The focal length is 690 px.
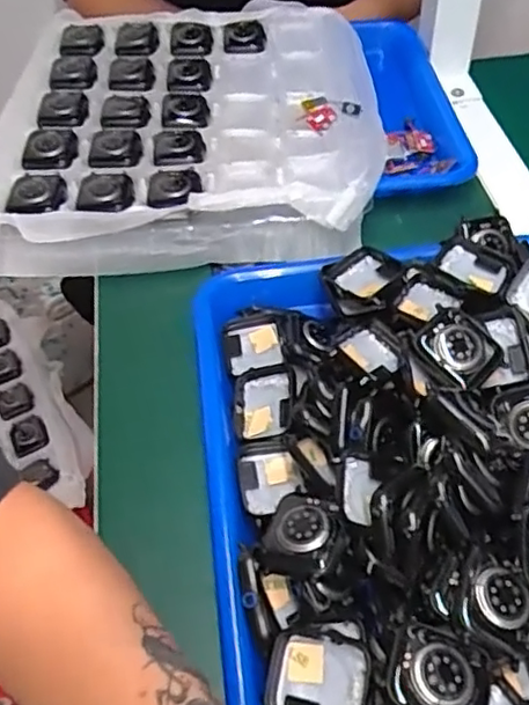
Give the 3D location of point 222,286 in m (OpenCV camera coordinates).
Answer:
(-0.027, -0.042, 0.442)

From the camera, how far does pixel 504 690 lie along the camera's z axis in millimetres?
291

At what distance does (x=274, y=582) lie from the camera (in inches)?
12.99

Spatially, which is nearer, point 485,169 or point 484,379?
point 484,379

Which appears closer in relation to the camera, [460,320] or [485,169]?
[460,320]

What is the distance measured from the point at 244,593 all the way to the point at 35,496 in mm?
118

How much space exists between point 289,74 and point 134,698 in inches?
19.34

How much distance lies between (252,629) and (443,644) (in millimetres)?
81

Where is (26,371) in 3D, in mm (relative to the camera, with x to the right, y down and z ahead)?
(-275, 21, 808)

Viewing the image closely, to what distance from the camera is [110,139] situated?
20.58 inches

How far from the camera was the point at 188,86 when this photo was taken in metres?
0.577

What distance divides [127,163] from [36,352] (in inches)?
15.85

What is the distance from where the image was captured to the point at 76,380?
1.342 meters

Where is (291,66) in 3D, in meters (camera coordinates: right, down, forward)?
(0.023, -0.246, 0.585)

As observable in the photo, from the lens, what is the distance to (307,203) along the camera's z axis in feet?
1.485

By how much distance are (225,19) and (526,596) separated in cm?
54.2

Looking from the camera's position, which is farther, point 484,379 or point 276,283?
point 276,283

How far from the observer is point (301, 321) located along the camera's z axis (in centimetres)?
41.4

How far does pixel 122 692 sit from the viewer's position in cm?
25.1

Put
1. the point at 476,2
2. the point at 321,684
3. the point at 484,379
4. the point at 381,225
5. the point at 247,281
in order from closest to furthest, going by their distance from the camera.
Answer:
the point at 321,684, the point at 484,379, the point at 247,281, the point at 381,225, the point at 476,2

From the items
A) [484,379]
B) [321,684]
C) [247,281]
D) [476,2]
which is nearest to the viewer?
[321,684]

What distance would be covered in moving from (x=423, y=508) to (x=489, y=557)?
0.035 meters

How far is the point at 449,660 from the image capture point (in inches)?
11.24
